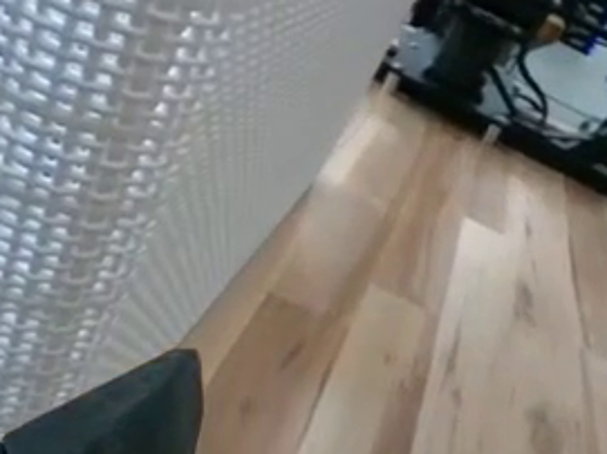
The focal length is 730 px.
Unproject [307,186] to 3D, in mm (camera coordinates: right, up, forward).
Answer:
(4, 24, 448)

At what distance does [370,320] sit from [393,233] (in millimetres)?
102

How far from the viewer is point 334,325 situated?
35.5 centimetres

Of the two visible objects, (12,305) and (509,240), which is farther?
(509,240)

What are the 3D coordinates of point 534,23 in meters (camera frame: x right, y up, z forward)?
(0.209, 0.183, 0.643)

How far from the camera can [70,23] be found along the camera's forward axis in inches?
4.88

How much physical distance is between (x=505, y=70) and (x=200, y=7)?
0.626 m

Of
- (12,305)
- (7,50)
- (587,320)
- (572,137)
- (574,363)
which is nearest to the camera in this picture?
(7,50)

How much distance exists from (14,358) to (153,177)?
5.7 centimetres

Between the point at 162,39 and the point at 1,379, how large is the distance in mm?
94

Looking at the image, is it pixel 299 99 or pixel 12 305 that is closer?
pixel 12 305

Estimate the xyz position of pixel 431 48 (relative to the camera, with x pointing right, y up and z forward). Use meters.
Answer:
(0.129, 0.178, 0.724)

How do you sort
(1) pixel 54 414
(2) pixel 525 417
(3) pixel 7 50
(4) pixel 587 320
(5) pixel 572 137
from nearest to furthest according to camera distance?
(1) pixel 54 414
(3) pixel 7 50
(2) pixel 525 417
(4) pixel 587 320
(5) pixel 572 137

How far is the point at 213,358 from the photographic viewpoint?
1.006ft

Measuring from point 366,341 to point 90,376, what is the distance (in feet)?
0.617

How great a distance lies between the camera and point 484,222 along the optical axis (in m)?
0.525

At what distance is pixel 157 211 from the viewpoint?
158 millimetres

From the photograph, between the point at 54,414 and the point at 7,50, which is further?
the point at 7,50

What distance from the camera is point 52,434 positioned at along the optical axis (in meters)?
0.079

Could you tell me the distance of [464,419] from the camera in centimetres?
33.0

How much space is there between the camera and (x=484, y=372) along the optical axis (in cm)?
36.6

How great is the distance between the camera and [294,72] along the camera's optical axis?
0.210 m

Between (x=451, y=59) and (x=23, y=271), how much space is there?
0.585 m
